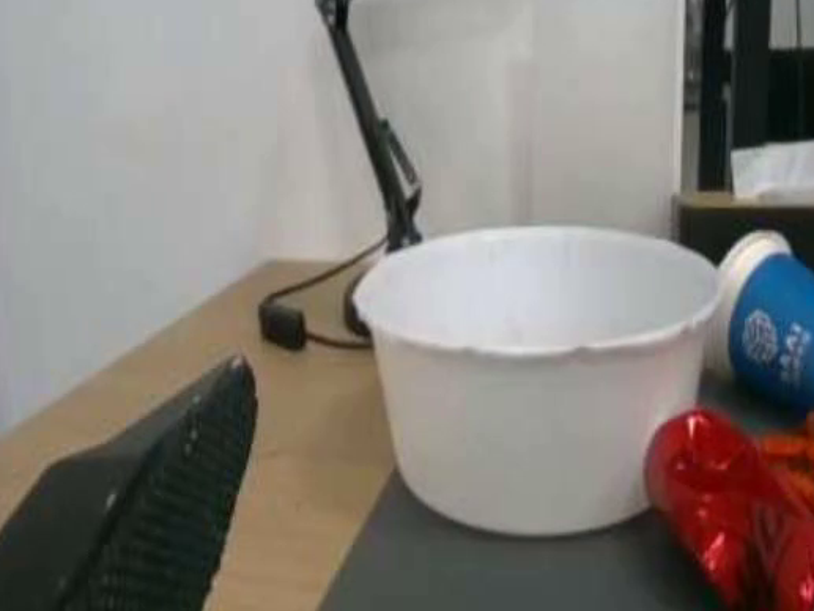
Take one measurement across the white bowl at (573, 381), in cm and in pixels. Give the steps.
Real size ≈ 17.4 cm
Edges: (381, 381), (696, 381)
Apparent size = 696 - 381 = 315 px
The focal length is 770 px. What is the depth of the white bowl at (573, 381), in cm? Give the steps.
Depth = focal length × real size / apparent size = 770 × 17.4 / 315 = 42.5 cm
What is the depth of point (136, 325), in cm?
100.2
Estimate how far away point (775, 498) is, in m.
0.338
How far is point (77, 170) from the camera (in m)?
0.972
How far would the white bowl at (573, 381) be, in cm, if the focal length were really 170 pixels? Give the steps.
Depth = focal length × real size / apparent size = 170 × 17.4 / 315 = 9.4 cm
